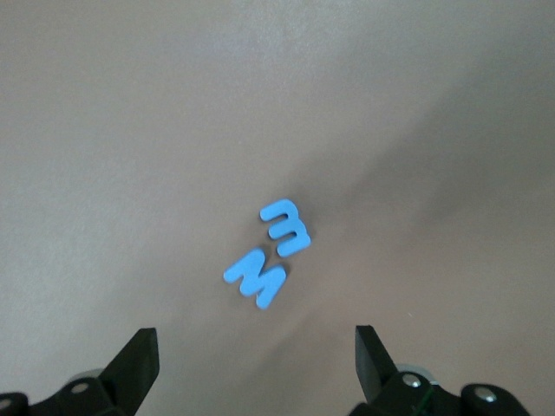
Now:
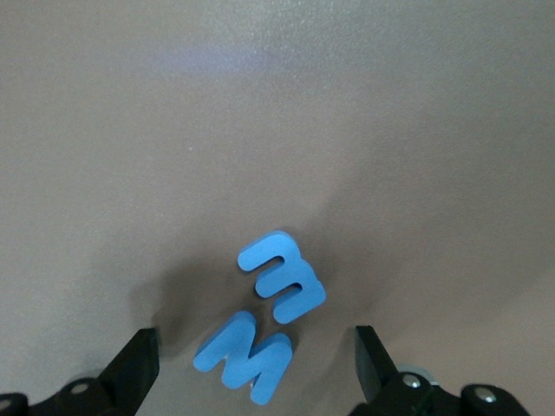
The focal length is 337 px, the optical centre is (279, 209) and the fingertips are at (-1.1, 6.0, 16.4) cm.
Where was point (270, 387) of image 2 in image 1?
[269, 297]
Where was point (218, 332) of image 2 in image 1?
[242, 258]
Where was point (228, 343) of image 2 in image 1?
[247, 266]
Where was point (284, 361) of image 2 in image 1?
[280, 281]
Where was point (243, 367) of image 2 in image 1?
[254, 283]
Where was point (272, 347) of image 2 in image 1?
[273, 272]
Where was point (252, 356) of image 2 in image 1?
[261, 276]
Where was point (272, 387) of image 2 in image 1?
[271, 298]
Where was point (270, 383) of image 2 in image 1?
[269, 295]
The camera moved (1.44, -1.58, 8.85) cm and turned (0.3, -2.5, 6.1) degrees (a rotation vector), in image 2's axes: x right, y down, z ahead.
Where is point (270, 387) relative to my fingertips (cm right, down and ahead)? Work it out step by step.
Same point in image 1: (269, 297)
Lens distortion: small
Corrected for the turn = (269, 297) rotated by (-0.3, 2.5, -6.1) degrees = (293, 299)
Disparity in y = 299 - 387 = -88 px
Pixels from centre = 299 - 209 = 90 px
Depth = (focal length · move down - pixels from centre · move ahead) / disparity = (337 · (-1.58) - 90 · 8.85) / (-88) = (-532.46 - 796.5) / (-88) = -1328.96 / (-88) = 15.1 cm
Right of the camera = (x - centre x) · depth / focal length = (270 - 279) · 15.1 / 337 = -0.4 cm
Down from the camera = (y - centre y) · depth / focal length = (387 - 209) · 15.1 / 337 = 8.0 cm
From the fingertips = (right, down, depth) - fingertips = (-0.4, 8.0, 15.1) - (-1.1, 6.0, 16.4) = (0.7, 2.0, -1.3) cm
Is that point where the fingertips would close? no
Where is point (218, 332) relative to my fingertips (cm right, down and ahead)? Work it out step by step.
Same point in image 1: (242, 258)
Lens distortion: small
Corrected for the turn = (242, 258) rotated by (-0.3, 2.5, -6.1) degrees = (262, 262)
Disparity in y = 262 - 332 = -70 px
Pixels from centre = 262 - 209 = 53 px
Depth = (focal length · move down - pixels from centre · move ahead) / disparity = (337 · (-1.58) - 53 · 8.85) / (-70) = (-532.46 - 469.05) / (-70) = -1001.51 / (-70) = 14.3 cm
Right of the camera = (x - centre x) · depth / focal length = (218 - 279) · 14.3 / 337 = -2.6 cm
Down from the camera = (y - centre y) · depth / focal length = (332 - 209) · 14.3 / 337 = 5.2 cm
From the fingertips = (right, down, depth) - fingertips = (-2.6, 5.2, 14.3) - (-1.1, 6.0, 16.4) = (-1.5, -0.8, -2.1) cm
Is that point where the fingertips would close? yes
